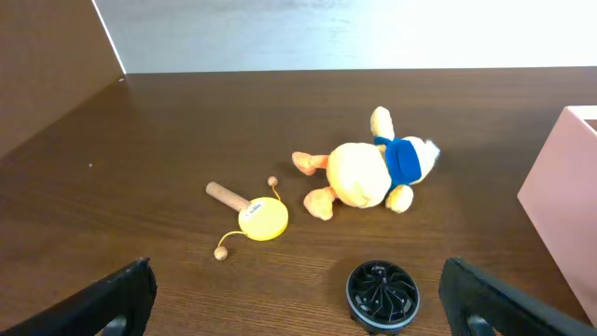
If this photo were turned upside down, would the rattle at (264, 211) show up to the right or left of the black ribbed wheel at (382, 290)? Right
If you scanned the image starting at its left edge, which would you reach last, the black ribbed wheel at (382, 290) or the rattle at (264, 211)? The black ribbed wheel
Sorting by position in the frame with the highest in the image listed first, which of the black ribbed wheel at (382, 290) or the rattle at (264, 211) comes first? The rattle
